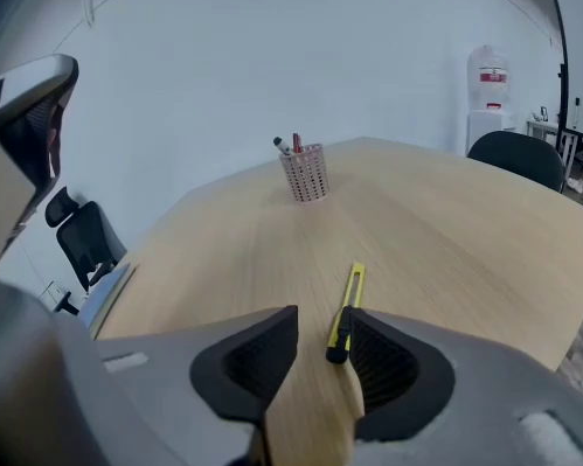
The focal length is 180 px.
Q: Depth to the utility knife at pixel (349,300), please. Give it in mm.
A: 141 millimeters
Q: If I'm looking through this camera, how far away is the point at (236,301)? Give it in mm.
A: 184 millimeters
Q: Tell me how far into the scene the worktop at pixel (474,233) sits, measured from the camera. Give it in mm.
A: 137 millimeters
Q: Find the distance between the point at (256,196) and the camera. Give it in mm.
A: 448 millimeters
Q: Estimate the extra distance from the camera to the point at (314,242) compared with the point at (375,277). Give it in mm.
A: 74 millimeters
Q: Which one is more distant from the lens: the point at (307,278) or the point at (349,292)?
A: The point at (307,278)
